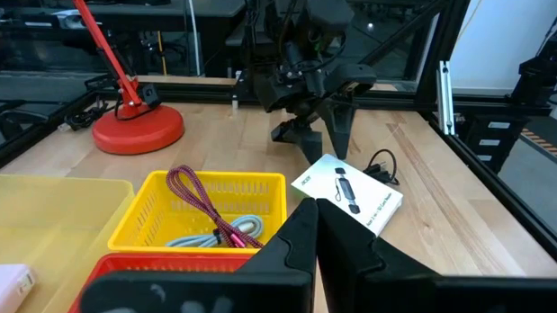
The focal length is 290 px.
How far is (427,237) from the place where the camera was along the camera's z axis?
335 millimetres

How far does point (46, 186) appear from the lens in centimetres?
30.4

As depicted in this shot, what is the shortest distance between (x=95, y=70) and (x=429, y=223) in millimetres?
3675

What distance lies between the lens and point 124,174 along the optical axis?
0.419m

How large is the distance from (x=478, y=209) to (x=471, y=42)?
10.060 feet

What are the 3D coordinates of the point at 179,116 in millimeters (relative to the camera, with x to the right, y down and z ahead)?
(-180, -73, 531)

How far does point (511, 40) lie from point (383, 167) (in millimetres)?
3294

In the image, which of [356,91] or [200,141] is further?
[200,141]

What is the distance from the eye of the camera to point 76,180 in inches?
11.81

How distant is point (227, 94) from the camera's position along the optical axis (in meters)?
0.653

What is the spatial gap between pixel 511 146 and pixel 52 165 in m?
0.917

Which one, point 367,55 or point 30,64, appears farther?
point 30,64

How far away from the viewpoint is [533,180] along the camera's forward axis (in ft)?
6.031

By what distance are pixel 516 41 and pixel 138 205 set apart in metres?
3.659

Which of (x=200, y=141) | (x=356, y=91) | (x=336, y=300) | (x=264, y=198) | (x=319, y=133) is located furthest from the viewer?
(x=200, y=141)

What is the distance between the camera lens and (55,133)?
513 mm

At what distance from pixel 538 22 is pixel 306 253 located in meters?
3.813

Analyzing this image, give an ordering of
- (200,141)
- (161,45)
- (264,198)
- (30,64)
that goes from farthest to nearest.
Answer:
1. (30,64)
2. (161,45)
3. (200,141)
4. (264,198)

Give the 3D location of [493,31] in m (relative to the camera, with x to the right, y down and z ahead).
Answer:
(2.009, -1.172, 2.705)

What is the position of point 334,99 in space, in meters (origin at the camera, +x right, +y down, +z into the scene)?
(0.073, -0.075, 0.385)

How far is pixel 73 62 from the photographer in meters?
3.104

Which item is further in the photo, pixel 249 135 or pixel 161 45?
pixel 161 45

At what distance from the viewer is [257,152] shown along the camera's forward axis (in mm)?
483
